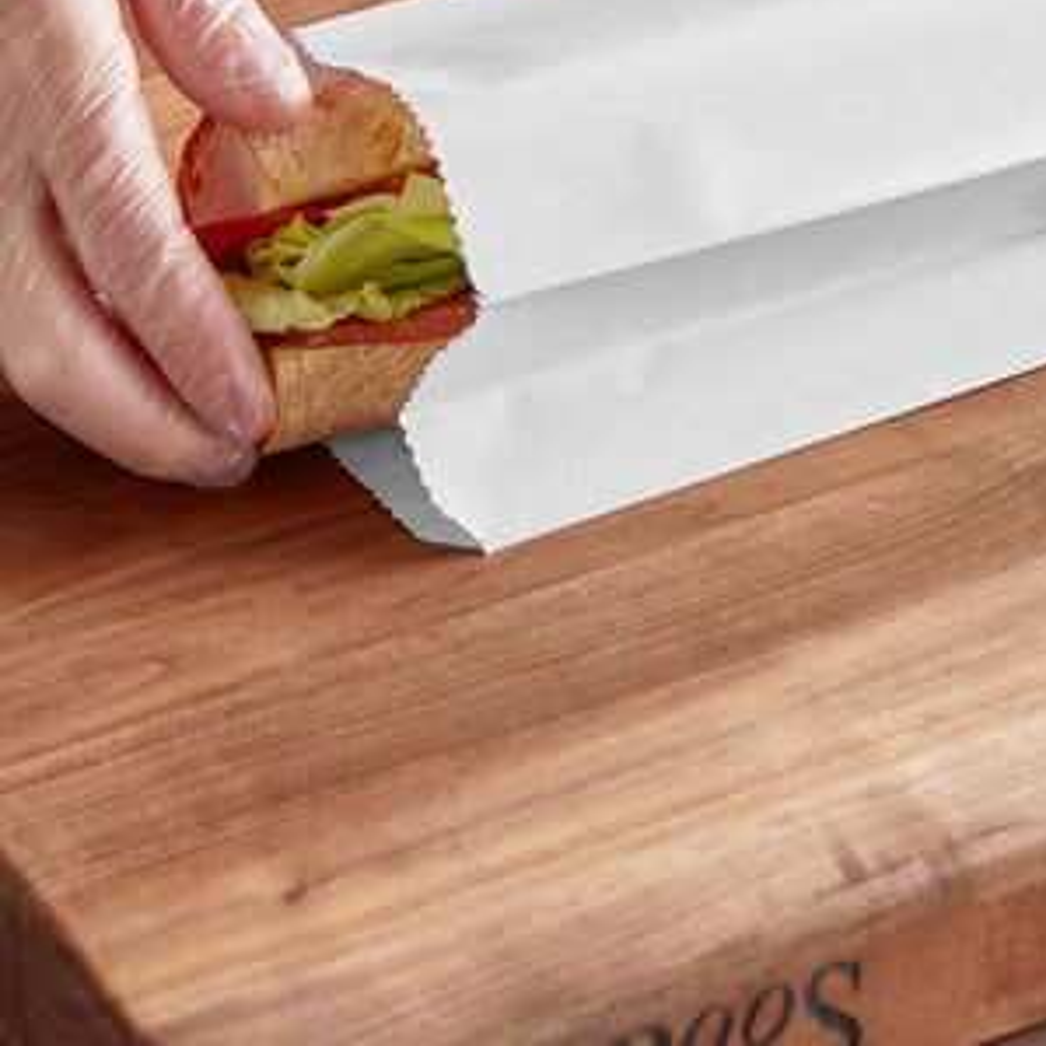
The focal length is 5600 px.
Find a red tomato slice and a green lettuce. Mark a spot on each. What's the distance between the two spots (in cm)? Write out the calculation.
Red tomato slice: at (260, 225), depth ≈ 116.8 cm
Green lettuce: at (351, 260), depth ≈ 116.0 cm
Gap across the image ≈ 2.1 cm
Depth gap = 116.8 - 116.0 = 0.8 cm
Distance = sqrt(gap across the image^2 + depth gap^2) = sqrt(2.1^2 + 0.8^2) = 2.2 cm
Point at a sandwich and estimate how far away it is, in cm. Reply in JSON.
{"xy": [334, 253], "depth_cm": 115.8}
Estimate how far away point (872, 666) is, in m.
1.093
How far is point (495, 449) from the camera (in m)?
1.145
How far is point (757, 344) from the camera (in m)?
1.169
